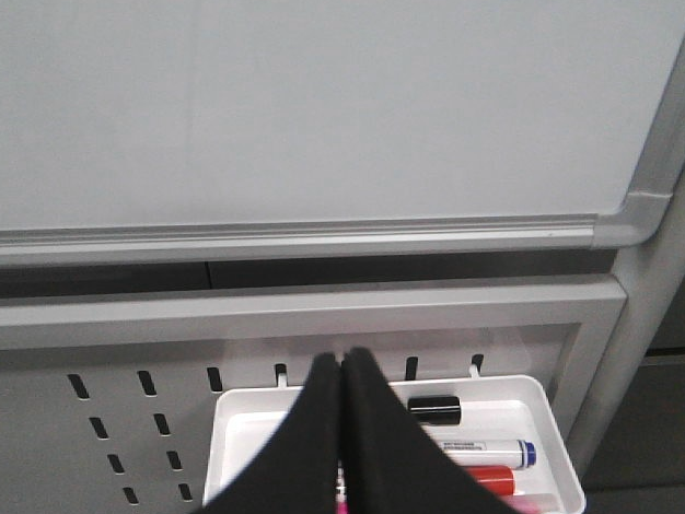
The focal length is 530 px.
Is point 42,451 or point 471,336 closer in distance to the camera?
point 471,336

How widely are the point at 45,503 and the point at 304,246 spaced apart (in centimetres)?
31.2

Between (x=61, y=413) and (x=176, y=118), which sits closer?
(x=176, y=118)

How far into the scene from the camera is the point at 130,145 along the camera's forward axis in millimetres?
222

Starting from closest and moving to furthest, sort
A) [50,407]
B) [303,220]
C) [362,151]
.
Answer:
[362,151] → [303,220] → [50,407]

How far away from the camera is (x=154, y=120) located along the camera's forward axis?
0.709 ft

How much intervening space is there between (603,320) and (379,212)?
152mm

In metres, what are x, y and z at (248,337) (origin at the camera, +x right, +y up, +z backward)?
(-0.051, -0.044, -0.296)

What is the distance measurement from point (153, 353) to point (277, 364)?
0.07 meters

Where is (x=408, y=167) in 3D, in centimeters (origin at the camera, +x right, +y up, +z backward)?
(2.9, 4.0, -23.7)

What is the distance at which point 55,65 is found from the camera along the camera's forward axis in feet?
0.66

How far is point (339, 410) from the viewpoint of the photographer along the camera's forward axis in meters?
0.09

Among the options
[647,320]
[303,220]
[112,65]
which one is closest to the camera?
[112,65]

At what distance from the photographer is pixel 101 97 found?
209 mm

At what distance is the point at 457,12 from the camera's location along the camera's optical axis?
19.7 cm

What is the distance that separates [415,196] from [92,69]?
0.464ft

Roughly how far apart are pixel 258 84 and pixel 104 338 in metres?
0.17

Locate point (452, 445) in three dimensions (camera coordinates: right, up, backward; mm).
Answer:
(64, -110, -315)

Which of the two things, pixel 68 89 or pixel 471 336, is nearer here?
pixel 68 89

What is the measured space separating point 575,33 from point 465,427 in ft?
0.74

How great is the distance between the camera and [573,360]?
32.8cm

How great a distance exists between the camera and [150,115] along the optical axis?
215 mm

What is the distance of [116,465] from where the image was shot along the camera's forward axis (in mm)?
379
